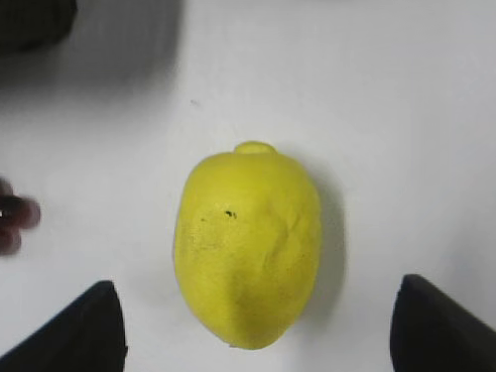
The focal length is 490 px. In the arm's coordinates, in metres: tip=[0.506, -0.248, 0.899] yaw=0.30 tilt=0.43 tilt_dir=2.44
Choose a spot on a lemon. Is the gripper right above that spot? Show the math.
Lemon: pixel (248, 246)
Spot straight below the gripper: (294, 276)
Gap right in the picture ~ -0.015 m
Gap up in the picture ~ 0.012 m
Picture right, in the arm's axes = (cos(yaw), sin(yaw)) = (cos(0.30), sin(0.30)) = (0.955, 0.296)
Picture up, in the arm's axes = (-sin(yaw), cos(yaw)) = (-0.296, 0.955)
Move = gap right * picture right + gap up * picture up = -0.015 * (0.955, 0.296) + 0.012 * (-0.296, 0.955) = (-0.018, 0.007) m
New position = tip + move = (0.506, -0.248) + (-0.018, 0.007) = (0.488, -0.241) m
Length of the move = sqrt((-0.018)**2 + 0.007**2) = 0.019 m
Lined up (within 0.02 m)? 0.019 < 0.02, so yes
